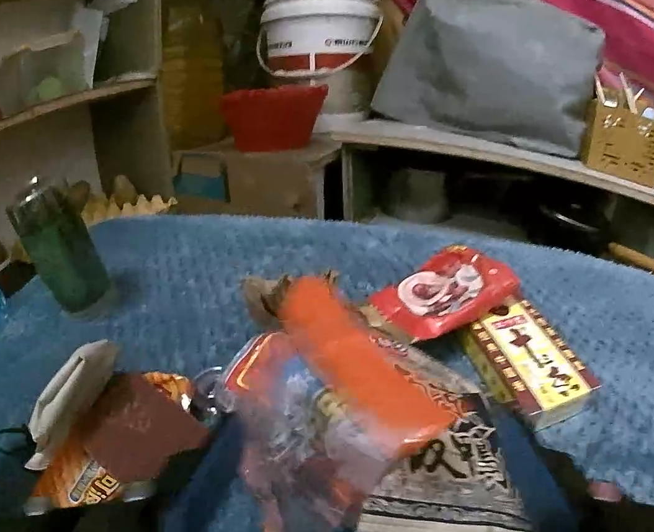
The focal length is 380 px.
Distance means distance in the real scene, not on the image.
Pixel [47, 342] lies at a distance from pixel [127, 239] of about 0.164m.
From the lens, pixel [203, 338] is about 0.263m away.
Pixel [203, 338] and pixel [220, 189] are 0.513m apart.
Judging by eye, pixel [599, 270] is 0.303m from the camera.
